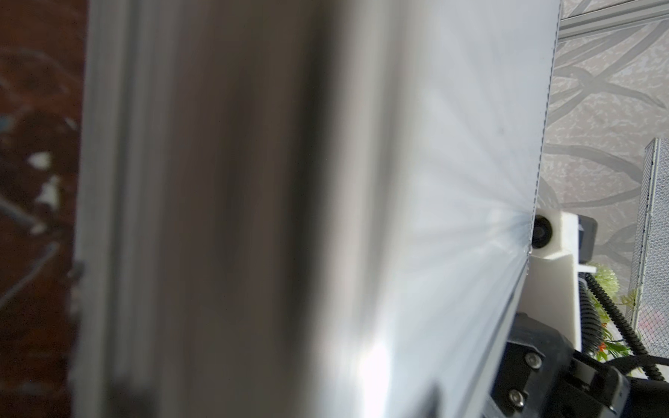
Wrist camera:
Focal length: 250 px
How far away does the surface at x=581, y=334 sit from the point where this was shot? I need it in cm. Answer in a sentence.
The camera sees the surface at x=581, y=334 at a depth of 16.4 centimeters.
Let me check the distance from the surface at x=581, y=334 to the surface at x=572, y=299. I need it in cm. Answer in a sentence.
Measured in 3D, the distance from the surface at x=581, y=334 to the surface at x=572, y=299 is 2.3 centimeters.
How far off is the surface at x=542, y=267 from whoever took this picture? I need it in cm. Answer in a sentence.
The estimated depth of the surface at x=542, y=267 from the camera is 17.6 centimeters.
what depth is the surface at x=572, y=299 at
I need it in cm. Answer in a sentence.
The surface at x=572, y=299 has a depth from the camera of 16.2 centimeters.
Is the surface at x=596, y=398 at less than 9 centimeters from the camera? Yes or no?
No
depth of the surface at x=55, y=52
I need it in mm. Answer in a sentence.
The surface at x=55, y=52 sits 47 millimeters from the camera.
